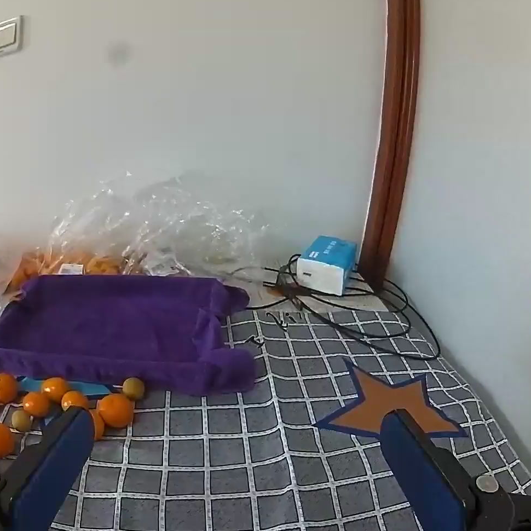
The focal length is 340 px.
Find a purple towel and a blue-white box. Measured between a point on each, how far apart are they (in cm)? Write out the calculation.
Purple towel: at (98, 329), depth ≈ 47.6 cm
Blue-white box: at (327, 263), depth ≈ 57.7 cm
Offset across the image ≈ 38.3 cm
Depth offset = 57.7 - 47.6 = 10.1 cm
Distance = √(offset across the image² + depth offset²) = √(38.3² + 10.1²) = 39.6 cm
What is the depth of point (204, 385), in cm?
38.5
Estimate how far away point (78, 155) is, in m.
0.56
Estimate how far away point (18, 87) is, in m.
0.45
